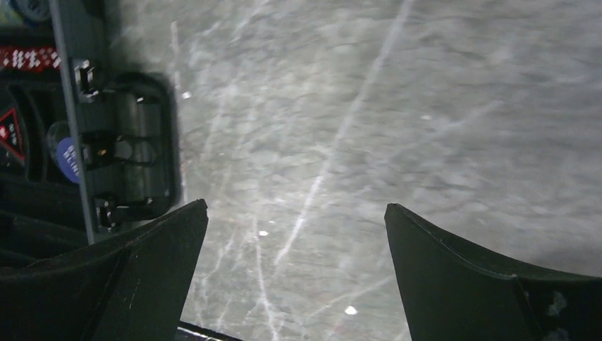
**Tell me which way, left or right, the TCP should go for the red triangle marker.**
left

**How far should the end effector advance along its axis to be level with the red triangle marker (centimetres)? No need to be exact.**
16 cm

